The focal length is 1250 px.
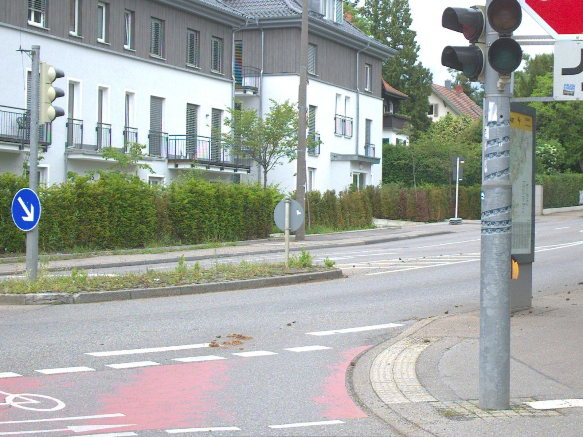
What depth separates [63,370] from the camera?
11.0 meters

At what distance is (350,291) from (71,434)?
11.7 meters

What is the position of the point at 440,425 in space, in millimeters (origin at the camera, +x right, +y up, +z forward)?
(1022, -1410, 8562)

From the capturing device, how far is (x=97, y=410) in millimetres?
8979

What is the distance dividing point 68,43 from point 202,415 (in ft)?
114

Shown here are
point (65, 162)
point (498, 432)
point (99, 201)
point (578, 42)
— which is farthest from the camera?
point (65, 162)

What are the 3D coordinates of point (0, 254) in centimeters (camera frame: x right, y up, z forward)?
(-706, -86, 3041)

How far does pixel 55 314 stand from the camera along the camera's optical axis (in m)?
15.8

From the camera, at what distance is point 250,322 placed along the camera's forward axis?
1501cm

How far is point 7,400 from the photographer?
9.32 meters

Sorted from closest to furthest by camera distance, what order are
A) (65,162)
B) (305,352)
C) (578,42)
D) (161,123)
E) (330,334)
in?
(578,42), (305,352), (330,334), (65,162), (161,123)

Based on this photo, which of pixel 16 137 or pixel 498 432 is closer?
pixel 498 432

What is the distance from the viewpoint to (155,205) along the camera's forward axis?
114ft

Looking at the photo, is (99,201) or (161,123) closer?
(99,201)

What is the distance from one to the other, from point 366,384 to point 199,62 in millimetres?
41461

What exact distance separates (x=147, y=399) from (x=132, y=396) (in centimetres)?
18

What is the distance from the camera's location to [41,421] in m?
8.58

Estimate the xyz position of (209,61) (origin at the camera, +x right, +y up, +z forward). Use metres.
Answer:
(-3.39, 6.42, 51.44)

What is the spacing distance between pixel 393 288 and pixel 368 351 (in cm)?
750

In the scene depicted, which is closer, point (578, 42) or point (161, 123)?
point (578, 42)

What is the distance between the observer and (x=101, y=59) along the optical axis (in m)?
44.0

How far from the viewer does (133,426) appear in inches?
330

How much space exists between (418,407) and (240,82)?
4503cm
